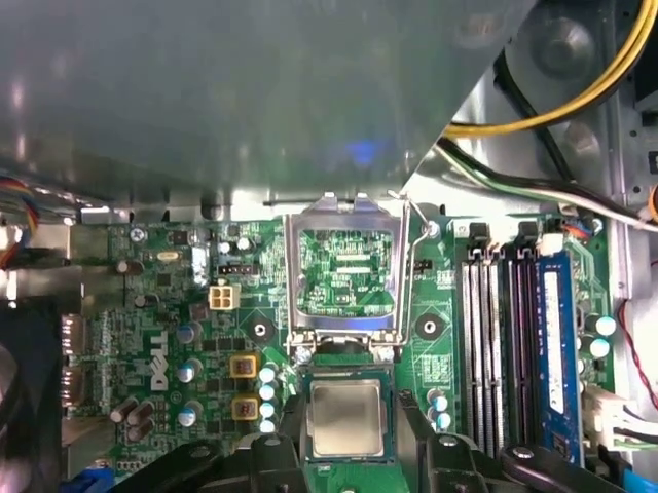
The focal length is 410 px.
Length of the straight line joining the green motherboard seen at <166, 308> and the cpu seen at <346, 419>?
[A] 5 cm
[B] 9 cm
[C] 20 cm
[D] 41 cm
=> [B]
Length of the straight line joining the spot at <117, 441> and the spot at <208, 470>?
[A] 32 cm
[B] 19 cm
[C] 7 cm
[D] 12 cm
=> [D]
Length of the straight line joining the spot at <627, 171> and the spot at <70, 459>?
[A] 87 cm
[B] 58 cm
[C] 39 cm
[D] 26 cm
=> [D]
Length of the straight line joining the spot at <563, 418> and the spot at <163, 89>?
[A] 5 cm
[B] 9 cm
[C] 17 cm
=> [C]
What is the depth value of the green motherboard seen at <166, 308>?
[A] 13 cm
[B] 18 cm
[C] 9 cm
=> [B]
Depth check: which is nearer the camera, the spot at <563, 418> or the spot at <627, 171>?
[A] the spot at <627, 171>
[B] the spot at <563, 418>
=> [B]
Can you tell if the cpu seen at <346, 419> is more than 10 cm away from the camera?
[A] Yes
[B] No
=> [A]
